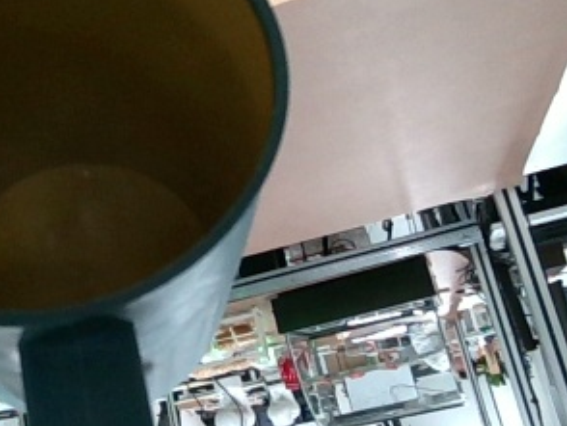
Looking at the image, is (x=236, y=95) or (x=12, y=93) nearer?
(x=236, y=95)

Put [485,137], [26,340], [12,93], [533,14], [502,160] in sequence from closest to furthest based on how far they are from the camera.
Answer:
1. [26,340]
2. [12,93]
3. [533,14]
4. [485,137]
5. [502,160]

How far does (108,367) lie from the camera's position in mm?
106

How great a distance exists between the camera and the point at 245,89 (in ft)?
0.47

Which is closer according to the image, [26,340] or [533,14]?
[26,340]

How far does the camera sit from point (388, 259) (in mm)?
2279

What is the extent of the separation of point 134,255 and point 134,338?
90 mm

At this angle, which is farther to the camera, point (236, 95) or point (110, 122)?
point (110, 122)

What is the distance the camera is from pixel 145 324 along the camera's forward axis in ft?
0.38

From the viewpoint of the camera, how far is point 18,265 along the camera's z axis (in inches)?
7.48

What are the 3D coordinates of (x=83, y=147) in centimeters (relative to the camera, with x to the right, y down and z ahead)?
(-5.4, -1.8, 19.7)

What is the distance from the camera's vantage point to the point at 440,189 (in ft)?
5.13

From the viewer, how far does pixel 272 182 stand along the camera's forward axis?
1250 millimetres

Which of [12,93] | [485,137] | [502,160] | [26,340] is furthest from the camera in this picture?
[502,160]

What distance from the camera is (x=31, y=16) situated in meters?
0.15

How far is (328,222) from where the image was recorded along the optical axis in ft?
5.33

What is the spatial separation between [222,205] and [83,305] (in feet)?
0.25

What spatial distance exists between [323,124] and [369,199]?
0.49 meters

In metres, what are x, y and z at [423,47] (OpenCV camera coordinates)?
(0.154, -0.188, 0.884)

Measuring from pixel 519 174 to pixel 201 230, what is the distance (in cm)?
146.9

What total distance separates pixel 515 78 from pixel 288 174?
36.4 centimetres

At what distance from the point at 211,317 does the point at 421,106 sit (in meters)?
0.98

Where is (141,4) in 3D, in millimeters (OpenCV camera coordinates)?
(-29, -42, 149)
